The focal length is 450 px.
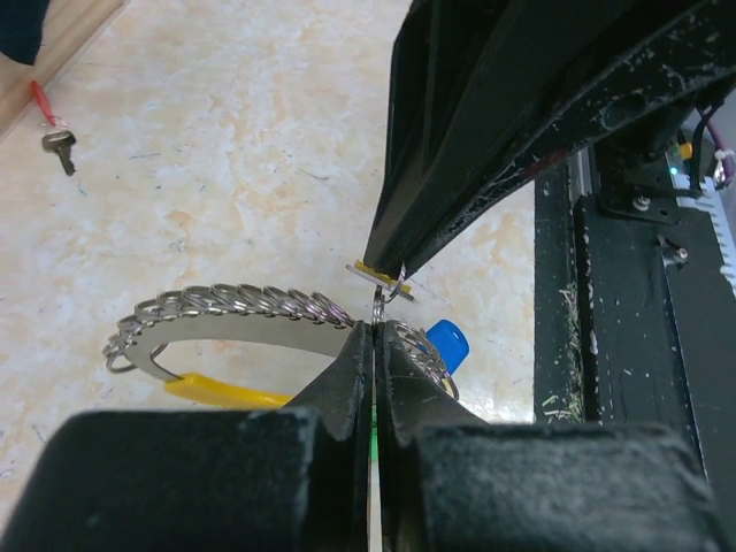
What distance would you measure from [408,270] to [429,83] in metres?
0.054

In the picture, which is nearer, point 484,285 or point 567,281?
point 484,285

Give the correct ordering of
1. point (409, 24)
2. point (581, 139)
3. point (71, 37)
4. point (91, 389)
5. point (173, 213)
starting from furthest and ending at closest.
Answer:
point (71, 37)
point (173, 213)
point (91, 389)
point (409, 24)
point (581, 139)

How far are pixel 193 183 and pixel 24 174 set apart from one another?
0.130 meters

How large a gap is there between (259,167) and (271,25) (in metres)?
0.216

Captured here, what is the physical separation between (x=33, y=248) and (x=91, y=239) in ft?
0.123

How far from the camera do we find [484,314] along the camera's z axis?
0.322 meters

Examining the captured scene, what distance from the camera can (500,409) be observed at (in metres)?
0.286

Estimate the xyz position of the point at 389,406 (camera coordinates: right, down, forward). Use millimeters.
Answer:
(3, 23, 81)

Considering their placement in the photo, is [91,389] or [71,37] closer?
[91,389]

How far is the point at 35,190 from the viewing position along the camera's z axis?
343 mm

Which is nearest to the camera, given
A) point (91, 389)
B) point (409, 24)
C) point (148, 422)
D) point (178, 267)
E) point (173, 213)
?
point (148, 422)

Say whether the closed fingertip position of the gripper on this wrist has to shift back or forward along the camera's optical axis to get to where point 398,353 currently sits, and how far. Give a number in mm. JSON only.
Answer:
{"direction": "back", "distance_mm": 34}

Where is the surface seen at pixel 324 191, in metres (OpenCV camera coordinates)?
(-0.040, -0.070, 0.370)

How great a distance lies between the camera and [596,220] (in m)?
0.378

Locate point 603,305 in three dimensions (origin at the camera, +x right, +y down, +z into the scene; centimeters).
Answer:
(17.1, 2.1, 33.3)

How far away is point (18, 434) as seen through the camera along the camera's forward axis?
253mm

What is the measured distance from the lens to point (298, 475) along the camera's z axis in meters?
0.033

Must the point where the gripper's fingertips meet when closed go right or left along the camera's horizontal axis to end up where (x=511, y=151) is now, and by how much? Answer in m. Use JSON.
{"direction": "right", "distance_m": 0.033}

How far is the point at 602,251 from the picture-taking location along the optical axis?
360mm

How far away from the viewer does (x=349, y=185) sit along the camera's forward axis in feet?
1.232

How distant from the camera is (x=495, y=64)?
0.316ft

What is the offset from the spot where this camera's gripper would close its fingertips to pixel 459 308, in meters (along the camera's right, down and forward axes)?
(0.060, 0.004, 0.174)

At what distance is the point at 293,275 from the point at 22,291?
18.0 cm

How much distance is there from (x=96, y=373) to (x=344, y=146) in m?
0.260

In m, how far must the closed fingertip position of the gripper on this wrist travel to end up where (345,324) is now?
0.015

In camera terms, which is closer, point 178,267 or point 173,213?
point 178,267
